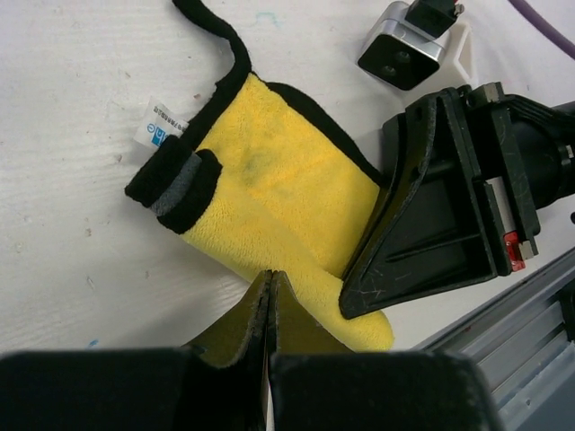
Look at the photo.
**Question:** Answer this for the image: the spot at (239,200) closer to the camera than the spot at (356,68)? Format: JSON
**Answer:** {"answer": true}

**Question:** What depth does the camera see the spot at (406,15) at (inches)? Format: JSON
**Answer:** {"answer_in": 7.3}

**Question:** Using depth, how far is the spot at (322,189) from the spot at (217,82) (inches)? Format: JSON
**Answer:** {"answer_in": 3.1}

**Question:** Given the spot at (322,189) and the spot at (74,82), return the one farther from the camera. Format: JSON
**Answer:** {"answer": "spot at (322,189)"}

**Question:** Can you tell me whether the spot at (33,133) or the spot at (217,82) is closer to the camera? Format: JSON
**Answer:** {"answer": "spot at (33,133)"}

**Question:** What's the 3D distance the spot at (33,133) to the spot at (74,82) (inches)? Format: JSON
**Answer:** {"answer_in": 1.1}

